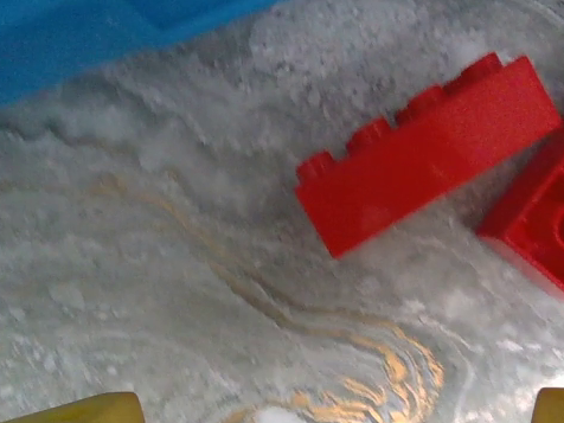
Question: Please say which way the blue bin at column 30, row 21 must be moved horizontally for it to be centred in this photo.
Answer: right

Question: Should the gripper move up or down in the image if it needs to get away from the blue bin at column 30, row 21?
Answer: down

